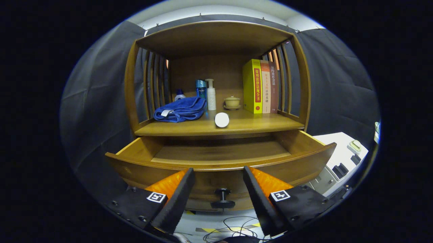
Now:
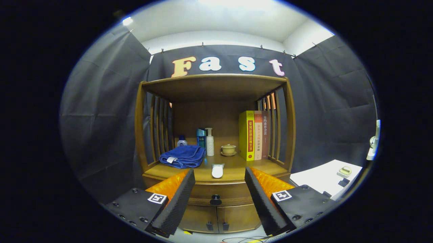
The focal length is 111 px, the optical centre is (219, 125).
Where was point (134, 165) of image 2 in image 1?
[132, 134]
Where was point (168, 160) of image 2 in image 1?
[163, 113]
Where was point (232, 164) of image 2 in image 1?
[237, 116]
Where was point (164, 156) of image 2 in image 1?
[158, 110]
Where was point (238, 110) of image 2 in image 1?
[241, 63]
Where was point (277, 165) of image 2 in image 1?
[289, 119]
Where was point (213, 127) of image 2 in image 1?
[215, 78]
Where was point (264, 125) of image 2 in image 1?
[272, 75]
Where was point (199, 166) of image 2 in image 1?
[199, 118]
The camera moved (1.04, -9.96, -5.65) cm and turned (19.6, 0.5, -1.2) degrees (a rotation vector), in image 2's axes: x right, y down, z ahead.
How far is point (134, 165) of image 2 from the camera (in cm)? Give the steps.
In image 1: (132, 134)
Lens distortion: too large to triangulate
Depth by eye ≈ 73.7 cm
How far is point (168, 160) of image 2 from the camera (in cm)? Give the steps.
In image 1: (163, 113)
Lens distortion: too large to triangulate
Depth by eye ≈ 42.9 cm
